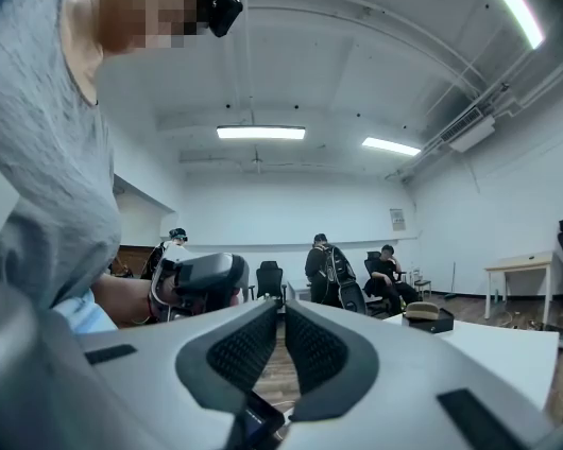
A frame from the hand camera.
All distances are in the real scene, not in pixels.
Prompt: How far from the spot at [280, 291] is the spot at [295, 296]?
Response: 0.6 metres

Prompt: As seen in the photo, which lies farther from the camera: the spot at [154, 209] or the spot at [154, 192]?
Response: The spot at [154, 209]

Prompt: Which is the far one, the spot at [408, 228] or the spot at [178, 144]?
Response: The spot at [408, 228]

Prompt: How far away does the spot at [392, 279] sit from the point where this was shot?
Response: 2.4 metres

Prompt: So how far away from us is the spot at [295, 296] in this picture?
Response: 2.2 metres

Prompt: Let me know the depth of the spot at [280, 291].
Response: 2.8 metres

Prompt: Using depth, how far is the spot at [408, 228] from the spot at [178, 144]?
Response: 5.5 metres

